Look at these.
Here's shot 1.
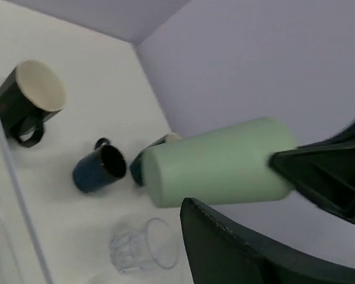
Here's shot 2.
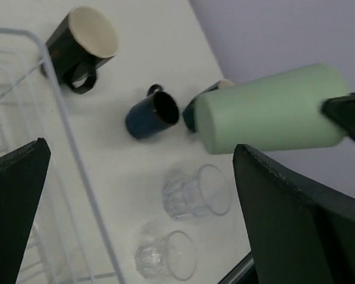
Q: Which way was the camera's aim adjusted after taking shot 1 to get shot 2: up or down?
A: down
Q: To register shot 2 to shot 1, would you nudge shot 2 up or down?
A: down
